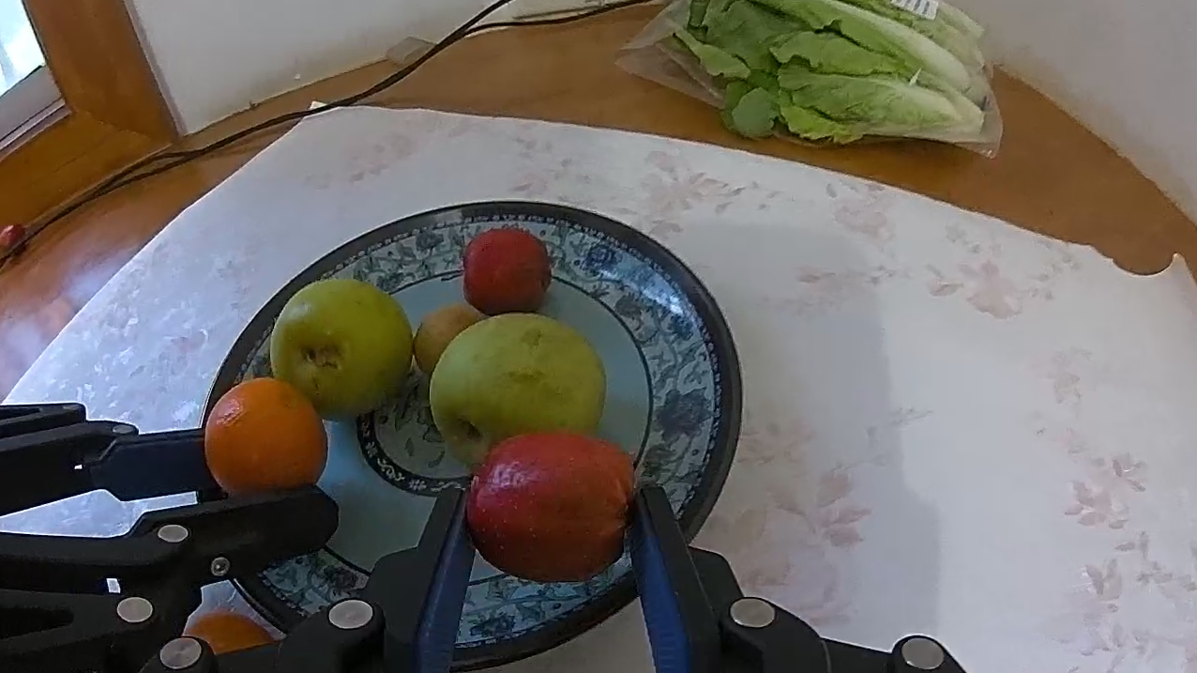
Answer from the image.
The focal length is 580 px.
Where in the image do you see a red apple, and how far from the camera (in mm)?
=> (553, 503), 105 millimeters
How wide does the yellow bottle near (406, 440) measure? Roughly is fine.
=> no yellow bottle in view
